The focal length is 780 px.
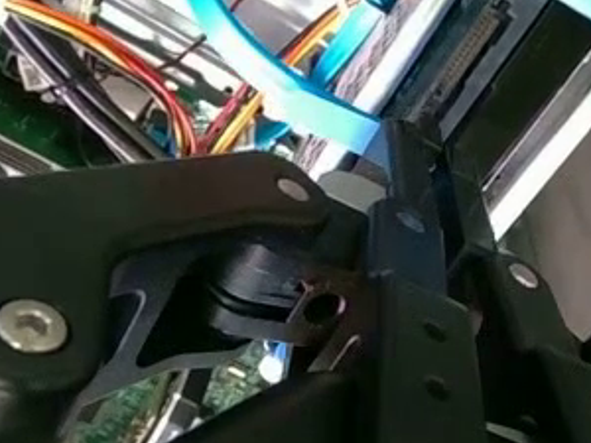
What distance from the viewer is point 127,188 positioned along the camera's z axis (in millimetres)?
97

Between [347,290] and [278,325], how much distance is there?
0.48 inches

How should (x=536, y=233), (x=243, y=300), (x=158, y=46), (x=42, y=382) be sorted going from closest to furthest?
1. (x=42, y=382)
2. (x=243, y=300)
3. (x=536, y=233)
4. (x=158, y=46)

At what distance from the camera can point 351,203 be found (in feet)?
0.439

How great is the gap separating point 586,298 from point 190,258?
17.9 centimetres

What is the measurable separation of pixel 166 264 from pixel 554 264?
20.8 centimetres

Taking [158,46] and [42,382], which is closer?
[42,382]

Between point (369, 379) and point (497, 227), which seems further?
point (497, 227)

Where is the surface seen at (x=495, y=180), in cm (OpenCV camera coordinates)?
(4.4, -0.9, 16.8)

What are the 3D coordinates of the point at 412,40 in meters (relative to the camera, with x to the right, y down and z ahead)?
(0.025, -0.038, 0.162)

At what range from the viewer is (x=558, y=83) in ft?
0.509

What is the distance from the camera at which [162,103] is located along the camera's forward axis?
249mm

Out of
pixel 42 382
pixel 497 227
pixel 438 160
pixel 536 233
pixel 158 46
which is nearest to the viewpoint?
pixel 42 382

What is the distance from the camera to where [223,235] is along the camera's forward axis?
0.101 metres

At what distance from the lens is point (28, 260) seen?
0.080 metres

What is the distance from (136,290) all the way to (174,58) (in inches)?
9.52

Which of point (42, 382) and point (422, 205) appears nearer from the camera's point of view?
point (42, 382)

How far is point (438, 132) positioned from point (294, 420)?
93 millimetres

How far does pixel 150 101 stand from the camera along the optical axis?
1.015 feet

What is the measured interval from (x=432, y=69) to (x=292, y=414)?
99mm

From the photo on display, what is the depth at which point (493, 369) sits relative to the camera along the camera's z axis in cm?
10.7

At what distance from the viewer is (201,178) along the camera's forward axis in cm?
10.5

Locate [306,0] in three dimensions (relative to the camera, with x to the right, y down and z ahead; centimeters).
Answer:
(0.5, -8.7, 30.9)
